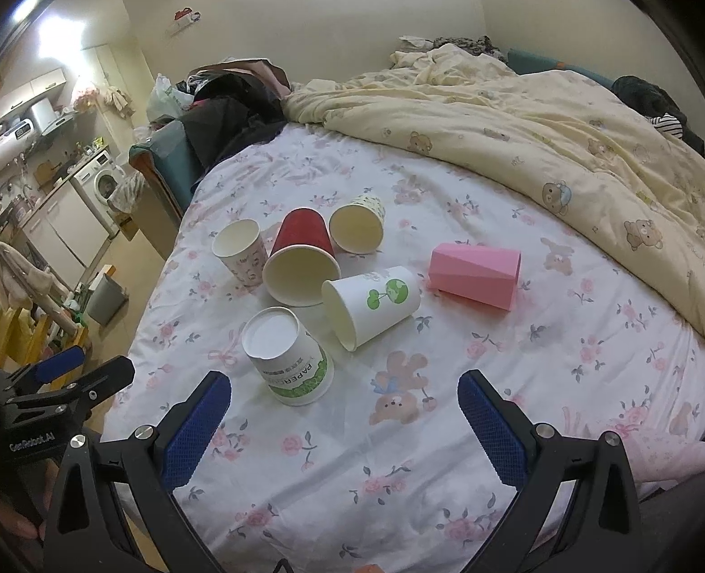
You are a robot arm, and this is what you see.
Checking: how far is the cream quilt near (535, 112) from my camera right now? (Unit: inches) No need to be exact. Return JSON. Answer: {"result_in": 19}
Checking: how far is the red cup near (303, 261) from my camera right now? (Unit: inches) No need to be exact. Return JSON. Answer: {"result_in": 12}
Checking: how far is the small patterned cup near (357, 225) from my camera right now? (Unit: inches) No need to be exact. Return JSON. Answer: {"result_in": 13}
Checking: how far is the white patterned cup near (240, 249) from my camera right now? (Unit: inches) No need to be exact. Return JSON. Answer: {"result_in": 13}
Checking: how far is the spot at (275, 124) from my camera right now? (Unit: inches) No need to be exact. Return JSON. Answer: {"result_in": 35}
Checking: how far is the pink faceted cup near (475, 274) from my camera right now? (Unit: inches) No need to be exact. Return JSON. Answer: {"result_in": 10}
